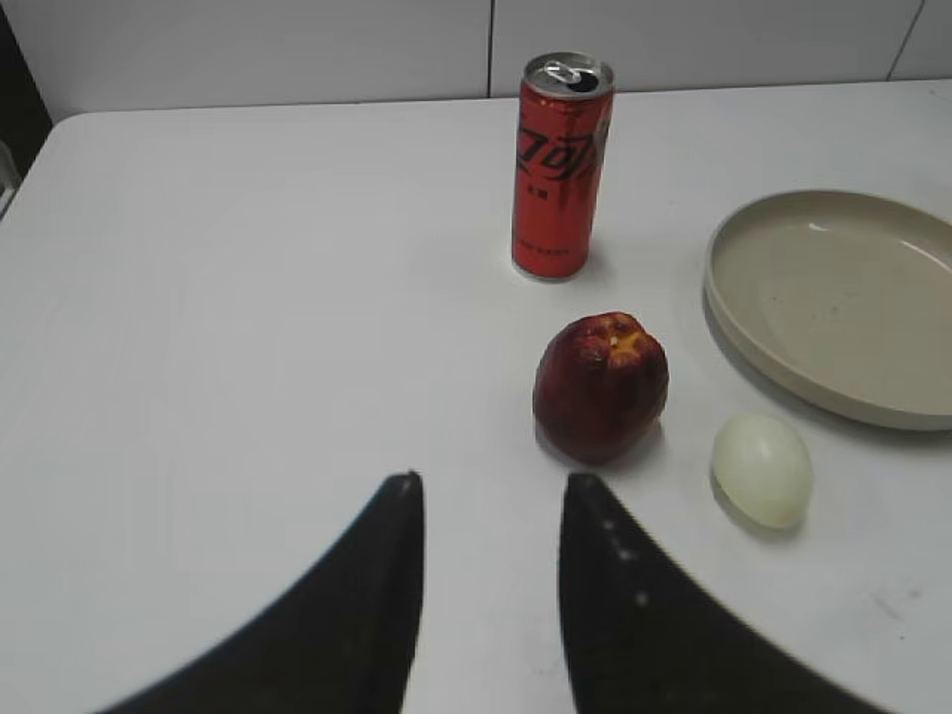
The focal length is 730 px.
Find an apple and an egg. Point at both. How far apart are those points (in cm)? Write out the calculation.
Apple: at (601, 386), depth: about 33.6 cm
Egg: at (760, 469), depth: about 33.5 cm
Offset across the image: about 8.1 cm
Depth offset = 33.6 - 33.5 = 0.1 cm
Straight-line distance = sqrt(offset across the image^2 + depth offset^2) = sqrt(8.1^2 + 0.1^2) = 8.1 cm
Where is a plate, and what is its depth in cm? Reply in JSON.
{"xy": [743, 319], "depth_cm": 44.2}
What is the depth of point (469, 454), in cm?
38.4
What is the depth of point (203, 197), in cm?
55.0
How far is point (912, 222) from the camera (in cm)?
48.3
